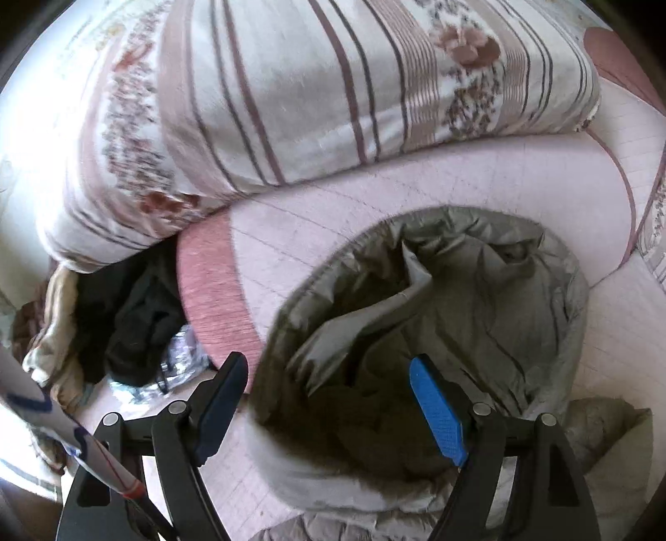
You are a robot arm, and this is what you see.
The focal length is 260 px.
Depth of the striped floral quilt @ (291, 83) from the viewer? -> 5.4 in
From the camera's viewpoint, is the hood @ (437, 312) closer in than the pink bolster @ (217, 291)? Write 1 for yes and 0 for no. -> 1
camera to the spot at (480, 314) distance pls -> 7.3 in
